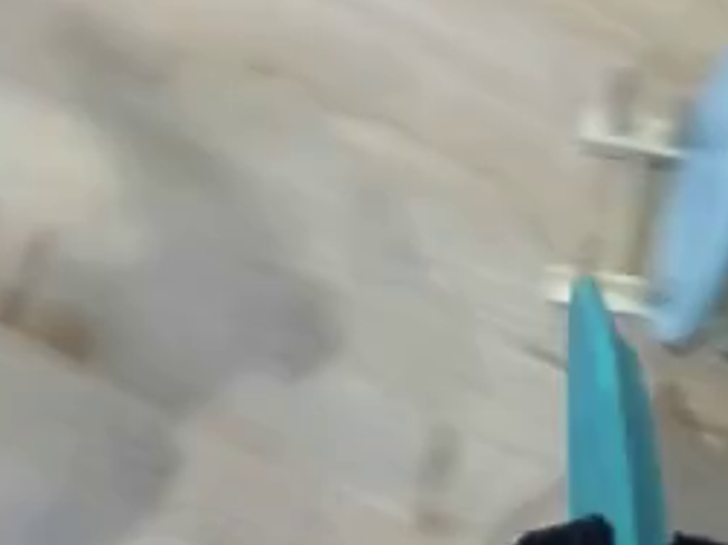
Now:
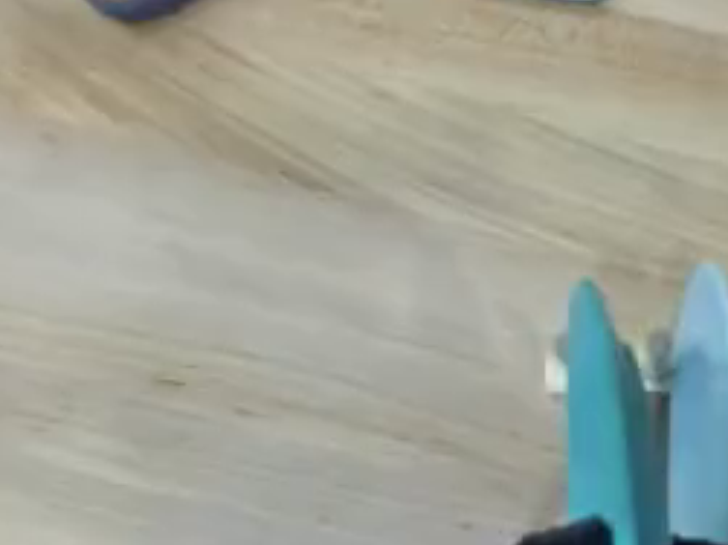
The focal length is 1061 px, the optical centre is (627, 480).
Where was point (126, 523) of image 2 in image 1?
[208, 171]
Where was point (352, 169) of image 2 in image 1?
out of view
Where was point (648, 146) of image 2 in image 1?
out of view
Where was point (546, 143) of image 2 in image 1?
out of view
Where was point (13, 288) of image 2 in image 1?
out of view
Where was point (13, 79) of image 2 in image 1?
out of view
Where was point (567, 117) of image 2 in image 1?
out of view
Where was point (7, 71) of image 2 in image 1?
out of view
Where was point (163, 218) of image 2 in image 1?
out of view
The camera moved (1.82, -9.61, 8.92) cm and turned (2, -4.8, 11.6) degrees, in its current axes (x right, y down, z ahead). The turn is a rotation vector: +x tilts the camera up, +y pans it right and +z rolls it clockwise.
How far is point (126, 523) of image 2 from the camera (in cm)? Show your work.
Match in image 1: (208, 171)
Lens distortion: small
Corrected for the turn = (208, 171) rotated by (-2, 4.8, -11.6) degrees = (263, 297)
Disparity in y = 297 - 523 = -226 px
Pixels from centre = 297 - 480 = -183 px
Depth = (focal length · move down - pixels from centre · move ahead) / disparity = (1061 · (-9.61) - (-183) · 8.92) / (-226) = (-10196.21 - (-1632.36)) / (-226) = -8563.85 / (-226) = 37.9 cm
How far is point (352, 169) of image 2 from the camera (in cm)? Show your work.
Match in image 1: out of view, so can't triangulate
Estimated depth ≈ 38.5 cm
